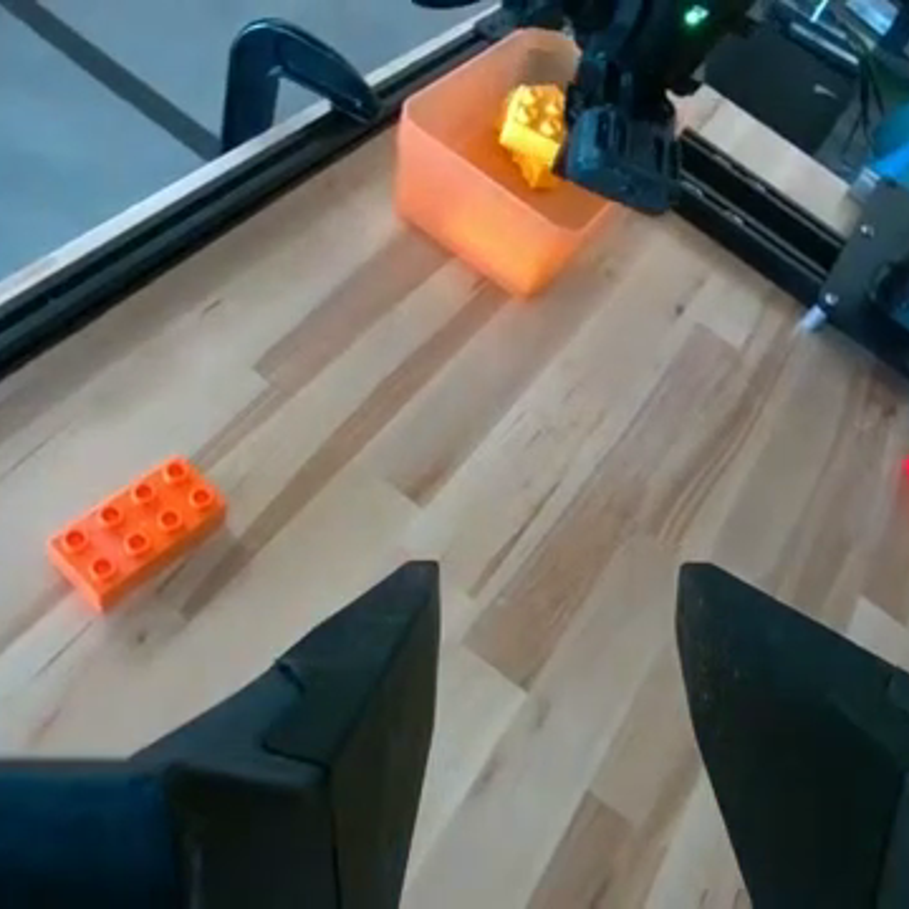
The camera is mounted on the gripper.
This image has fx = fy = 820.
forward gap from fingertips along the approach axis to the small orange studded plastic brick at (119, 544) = 0.200 m
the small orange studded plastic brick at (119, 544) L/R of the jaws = left
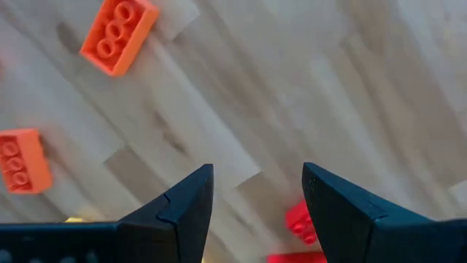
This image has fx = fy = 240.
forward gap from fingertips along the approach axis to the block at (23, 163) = 0.108 m
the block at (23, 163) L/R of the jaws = left
